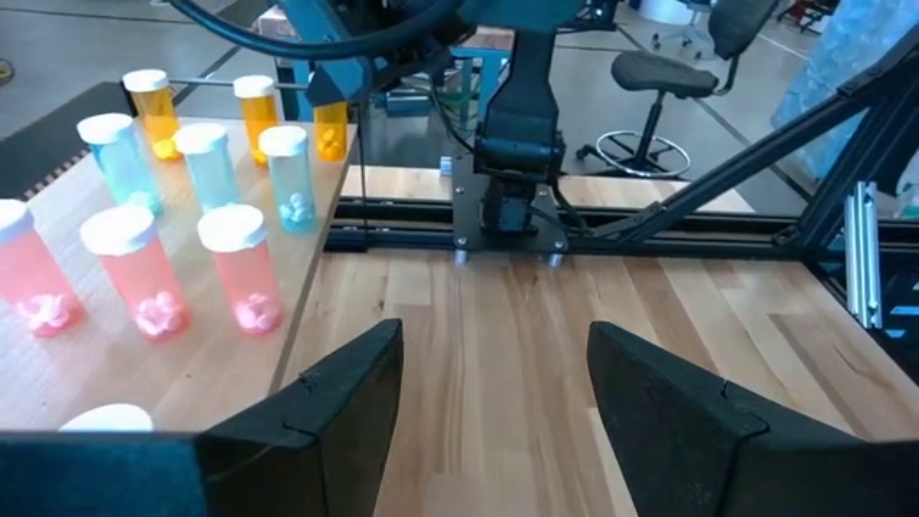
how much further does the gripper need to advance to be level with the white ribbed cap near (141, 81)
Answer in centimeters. 26.1
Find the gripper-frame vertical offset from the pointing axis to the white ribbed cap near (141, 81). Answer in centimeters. 6.5 up
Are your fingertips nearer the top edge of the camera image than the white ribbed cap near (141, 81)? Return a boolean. false
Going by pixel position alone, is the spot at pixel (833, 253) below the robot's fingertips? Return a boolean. false
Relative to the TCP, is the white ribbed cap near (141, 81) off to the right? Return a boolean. false
